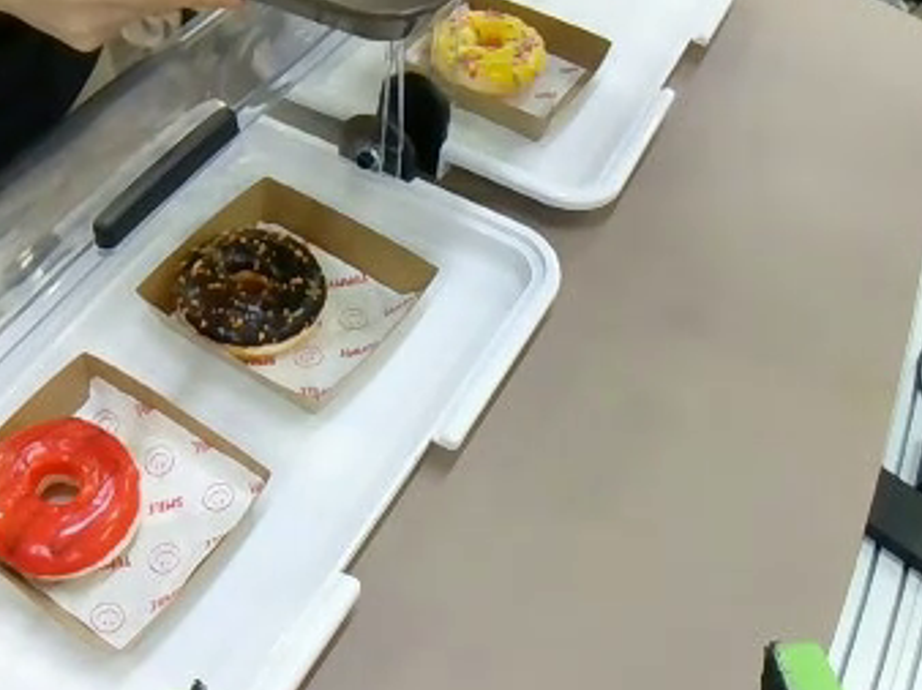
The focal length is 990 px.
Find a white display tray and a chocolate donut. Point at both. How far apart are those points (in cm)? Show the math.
White display tray: at (435, 372), depth ≈ 59.9 cm
Chocolate donut: at (249, 290), depth ≈ 59.7 cm
Offset across the image ≈ 12.4 cm
Depth offset = 59.9 - 59.7 = 0.2 cm
Total distance = sqrt(offset across the image^2 + depth offset^2) = sqrt(12.4^2 + 0.2^2) = 12.4 cm
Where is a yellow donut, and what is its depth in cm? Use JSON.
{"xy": [489, 50], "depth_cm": 76.6}
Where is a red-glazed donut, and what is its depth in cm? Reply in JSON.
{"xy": [55, 495], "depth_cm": 50.8}
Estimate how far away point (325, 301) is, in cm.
60.4
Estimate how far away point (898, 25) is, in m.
0.932
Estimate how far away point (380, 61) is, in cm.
75.1
